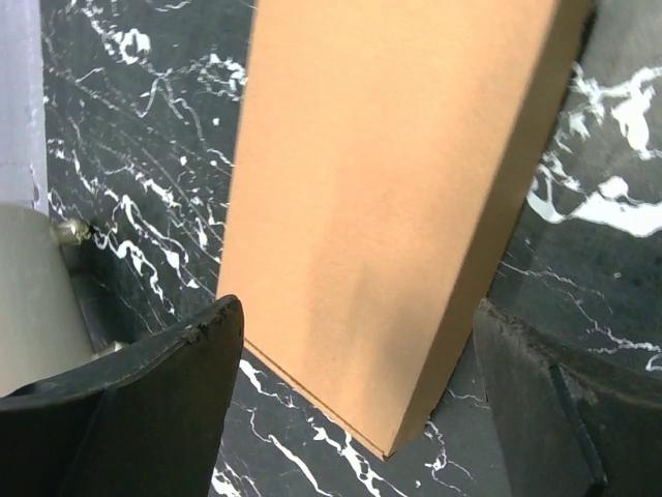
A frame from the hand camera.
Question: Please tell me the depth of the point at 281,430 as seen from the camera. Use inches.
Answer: 11.9 in

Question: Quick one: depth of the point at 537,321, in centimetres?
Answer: 17.4 cm

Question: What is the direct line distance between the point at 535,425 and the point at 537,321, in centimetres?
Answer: 9.0 cm

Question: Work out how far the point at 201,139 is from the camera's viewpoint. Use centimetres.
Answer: 30.4 cm

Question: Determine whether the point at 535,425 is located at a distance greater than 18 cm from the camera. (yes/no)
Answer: no

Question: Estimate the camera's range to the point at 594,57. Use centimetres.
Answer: 14.5 cm

